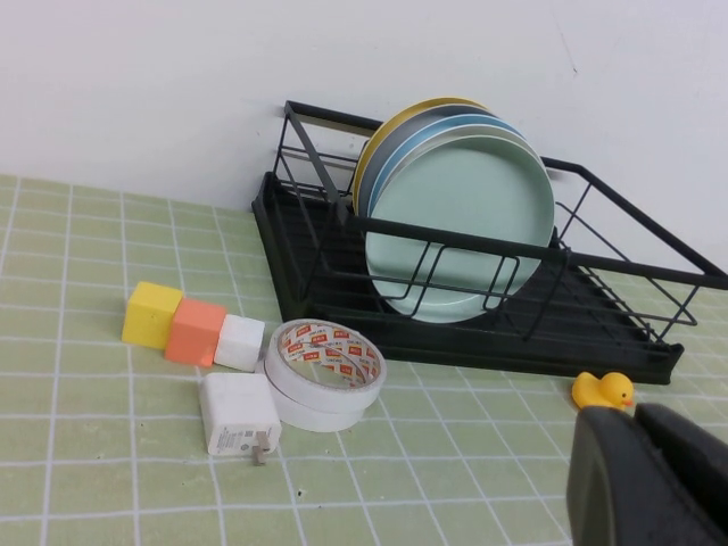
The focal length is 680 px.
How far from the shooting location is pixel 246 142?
0.78m

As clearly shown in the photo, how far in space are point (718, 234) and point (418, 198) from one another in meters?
0.61

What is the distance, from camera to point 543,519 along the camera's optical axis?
1.622 ft

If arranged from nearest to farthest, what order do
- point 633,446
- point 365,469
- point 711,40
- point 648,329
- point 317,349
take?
point 633,446 → point 365,469 → point 317,349 → point 648,329 → point 711,40

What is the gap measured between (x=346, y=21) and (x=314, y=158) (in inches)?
7.19

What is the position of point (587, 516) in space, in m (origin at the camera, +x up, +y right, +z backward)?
(-0.035, 0.034, -0.103)

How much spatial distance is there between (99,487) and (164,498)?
0.125 feet

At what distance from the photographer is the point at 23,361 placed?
19.14 inches

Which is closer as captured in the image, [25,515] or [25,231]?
[25,515]

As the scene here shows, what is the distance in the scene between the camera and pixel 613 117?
2.920ft

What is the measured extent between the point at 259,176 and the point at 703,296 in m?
0.66

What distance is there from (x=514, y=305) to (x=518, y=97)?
26.6cm

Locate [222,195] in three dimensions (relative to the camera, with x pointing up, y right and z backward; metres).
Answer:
(0.102, -0.160, -0.801)

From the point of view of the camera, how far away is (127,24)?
684mm

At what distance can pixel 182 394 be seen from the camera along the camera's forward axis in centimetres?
50.2

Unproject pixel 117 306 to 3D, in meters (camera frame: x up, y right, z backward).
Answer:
(-0.020, -0.201, -0.574)

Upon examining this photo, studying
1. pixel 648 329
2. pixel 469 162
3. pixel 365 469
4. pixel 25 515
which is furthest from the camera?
pixel 648 329

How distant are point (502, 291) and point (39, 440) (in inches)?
17.35

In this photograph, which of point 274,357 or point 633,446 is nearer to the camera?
point 633,446

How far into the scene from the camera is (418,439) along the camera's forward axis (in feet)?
1.74

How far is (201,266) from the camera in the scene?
66.9cm

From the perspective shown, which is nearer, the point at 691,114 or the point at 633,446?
the point at 633,446

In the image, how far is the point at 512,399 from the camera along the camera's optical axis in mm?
619
